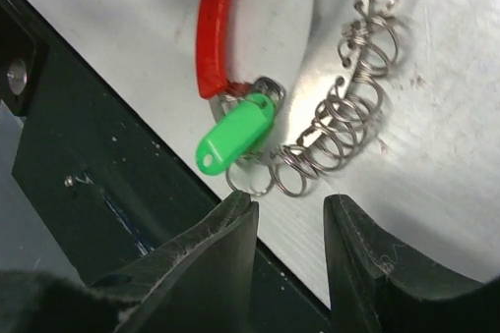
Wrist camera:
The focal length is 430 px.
Poking the green key at (240, 128) so it drifts away from the coil at (347, 112): left or right side, as the camera sees it? Answer in JSON.
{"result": "right"}
Does the left side of the frame lie nearer to the coil at (347, 112) than the right side does? Answer in JSON.
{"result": "no"}
